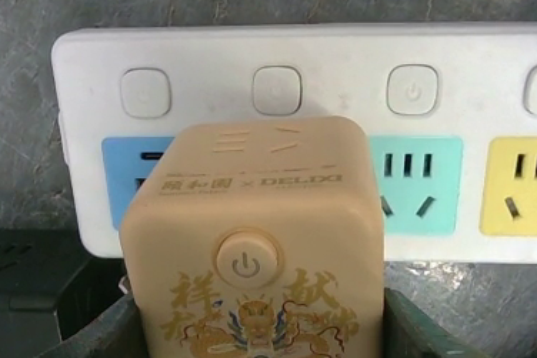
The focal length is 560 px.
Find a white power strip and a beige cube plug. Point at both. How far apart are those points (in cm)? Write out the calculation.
White power strip: pixel (467, 53), depth ≈ 16.6 cm
Beige cube plug: pixel (254, 240), depth ≈ 11.5 cm
Offset across the image ≈ 8.2 cm
Depth offset = 16.6 - 11.5 = 5.1 cm
Straight-line distance = √(offset across the image² + depth offset²) = √(8.2² + 5.1²) = 9.7 cm
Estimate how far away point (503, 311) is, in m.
0.23
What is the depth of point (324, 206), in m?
0.11
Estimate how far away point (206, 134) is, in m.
0.15
